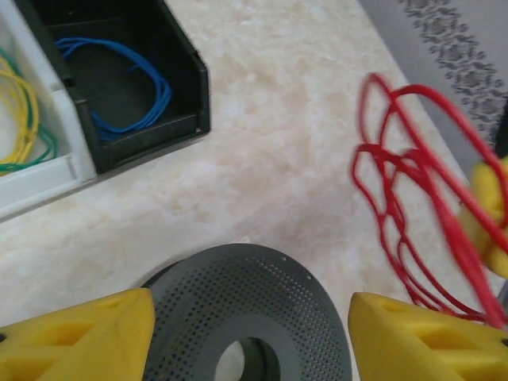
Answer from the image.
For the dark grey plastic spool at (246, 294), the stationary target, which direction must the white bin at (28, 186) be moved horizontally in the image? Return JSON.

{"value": "right"}

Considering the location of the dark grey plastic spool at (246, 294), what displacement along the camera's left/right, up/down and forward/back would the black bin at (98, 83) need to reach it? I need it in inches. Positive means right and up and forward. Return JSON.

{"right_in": 5.9, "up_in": -7.4, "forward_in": -2.6}

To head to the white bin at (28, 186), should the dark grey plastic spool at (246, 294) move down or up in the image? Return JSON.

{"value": "up"}

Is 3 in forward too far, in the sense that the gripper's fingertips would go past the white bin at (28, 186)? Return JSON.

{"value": false}

